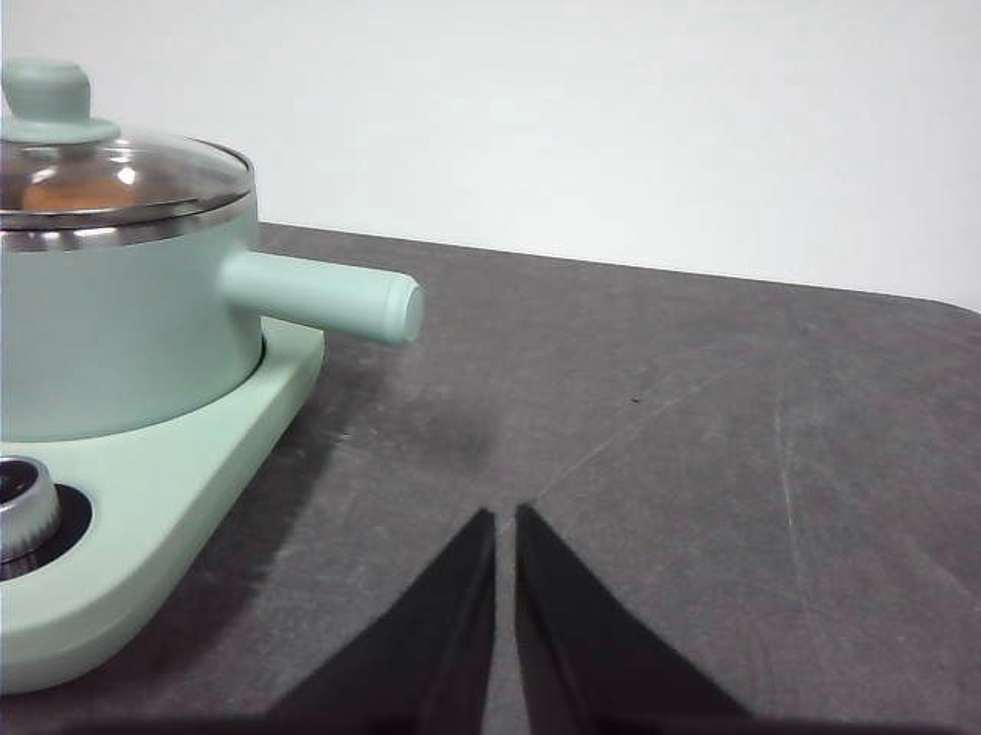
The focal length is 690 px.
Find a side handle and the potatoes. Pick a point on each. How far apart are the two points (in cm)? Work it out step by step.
Side handle: pixel (331, 297), depth ≈ 29.2 cm
Potatoes: pixel (71, 196), depth ≈ 25.6 cm
Gap across the image ≈ 9.3 cm
Depth gap = 29.2 − 25.6 = 3.6 cm
Straight-line distance = √(gap across the image² + depth gap²) = √(9.3² + 3.6²) = 10.0 cm
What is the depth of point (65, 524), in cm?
23.7
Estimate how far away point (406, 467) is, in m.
0.379
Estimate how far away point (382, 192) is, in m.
0.727
